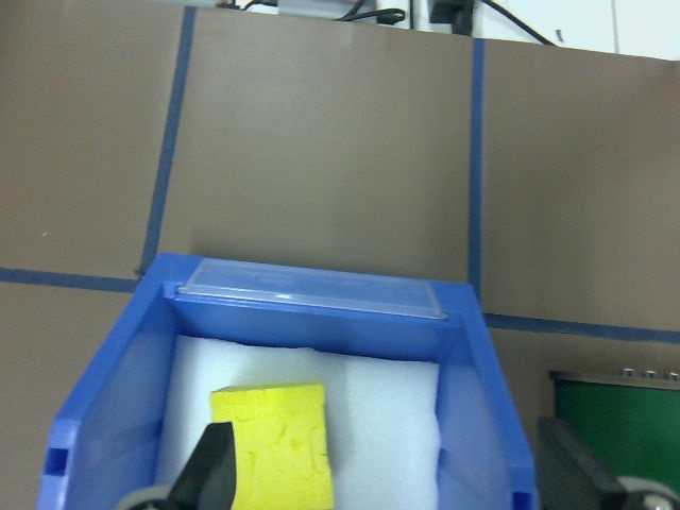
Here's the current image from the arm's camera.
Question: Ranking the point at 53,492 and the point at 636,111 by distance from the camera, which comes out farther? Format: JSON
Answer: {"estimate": "point at 636,111"}

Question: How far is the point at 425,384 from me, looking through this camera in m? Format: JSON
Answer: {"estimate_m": 0.312}

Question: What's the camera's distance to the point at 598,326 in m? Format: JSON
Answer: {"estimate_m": 0.359}

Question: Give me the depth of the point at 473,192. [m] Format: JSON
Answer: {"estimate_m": 0.379}

